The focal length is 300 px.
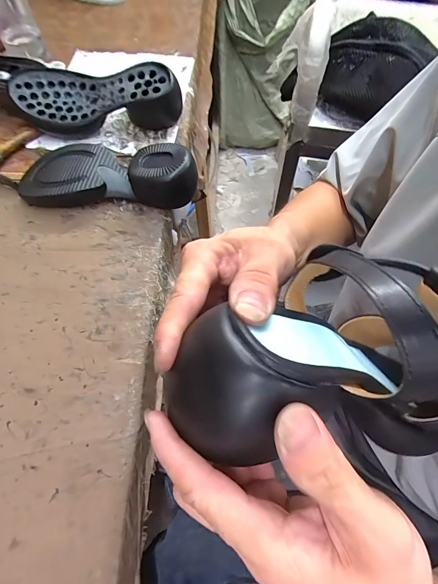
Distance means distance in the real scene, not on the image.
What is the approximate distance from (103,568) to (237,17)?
160.1 cm

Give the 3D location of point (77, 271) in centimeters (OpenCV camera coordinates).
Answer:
(-18.3, -2.3, 40.5)

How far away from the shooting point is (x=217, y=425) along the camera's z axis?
13.1 centimetres

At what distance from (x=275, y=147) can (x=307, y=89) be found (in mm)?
1171

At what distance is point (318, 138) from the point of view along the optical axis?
1.674 feet

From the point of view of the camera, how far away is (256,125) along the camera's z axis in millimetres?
1457

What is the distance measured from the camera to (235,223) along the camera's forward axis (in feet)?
4.385

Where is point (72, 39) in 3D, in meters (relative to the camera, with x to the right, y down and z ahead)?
(-0.306, -0.523, 0.710)

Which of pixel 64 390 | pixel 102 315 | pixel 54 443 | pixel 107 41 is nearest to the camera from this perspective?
pixel 54 443

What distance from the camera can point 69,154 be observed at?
0.463 m

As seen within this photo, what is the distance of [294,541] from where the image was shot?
10.8 cm

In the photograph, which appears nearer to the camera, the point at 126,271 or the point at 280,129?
the point at 126,271

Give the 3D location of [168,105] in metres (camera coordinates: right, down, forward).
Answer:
(-0.079, -0.293, 0.520)

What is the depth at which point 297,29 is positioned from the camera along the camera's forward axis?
0.423m

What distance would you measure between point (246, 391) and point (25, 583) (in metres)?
0.292

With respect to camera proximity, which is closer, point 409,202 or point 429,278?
point 429,278

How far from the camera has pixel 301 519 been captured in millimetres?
117

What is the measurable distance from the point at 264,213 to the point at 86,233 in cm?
102.6

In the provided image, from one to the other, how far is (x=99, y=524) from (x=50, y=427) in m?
0.108

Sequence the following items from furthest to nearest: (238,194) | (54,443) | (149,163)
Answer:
(238,194), (149,163), (54,443)

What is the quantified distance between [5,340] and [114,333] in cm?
12.6

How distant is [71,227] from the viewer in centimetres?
44.5

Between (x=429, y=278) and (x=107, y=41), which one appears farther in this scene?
(x=107, y=41)
